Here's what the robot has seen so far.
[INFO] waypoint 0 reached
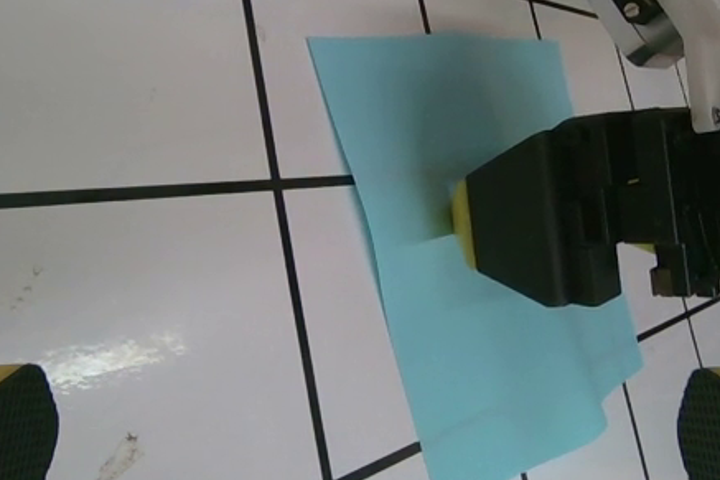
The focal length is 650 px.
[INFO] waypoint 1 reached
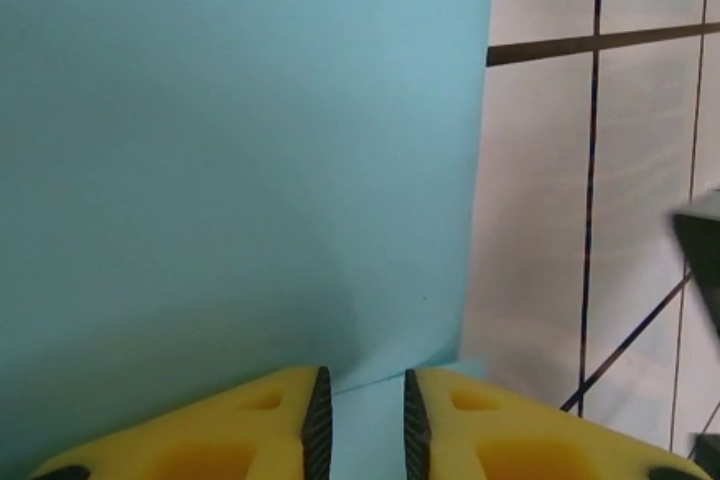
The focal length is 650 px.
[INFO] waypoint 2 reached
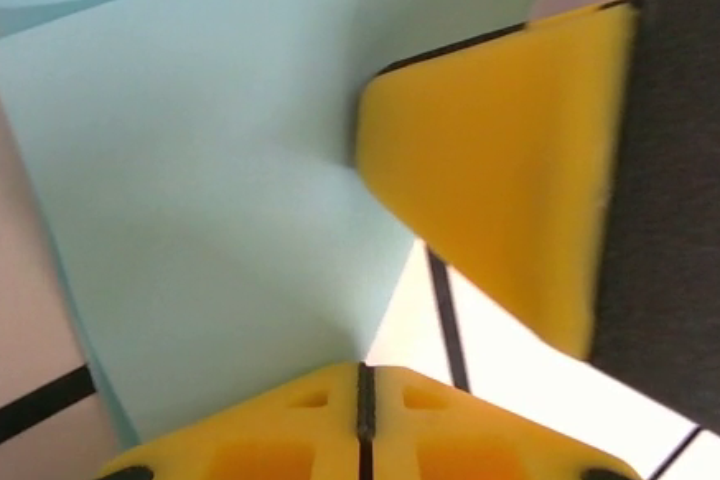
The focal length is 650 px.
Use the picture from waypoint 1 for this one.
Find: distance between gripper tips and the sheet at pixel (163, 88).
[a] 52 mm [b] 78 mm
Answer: a
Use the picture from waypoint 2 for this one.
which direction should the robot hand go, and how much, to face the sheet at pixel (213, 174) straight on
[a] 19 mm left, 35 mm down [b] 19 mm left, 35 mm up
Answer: b
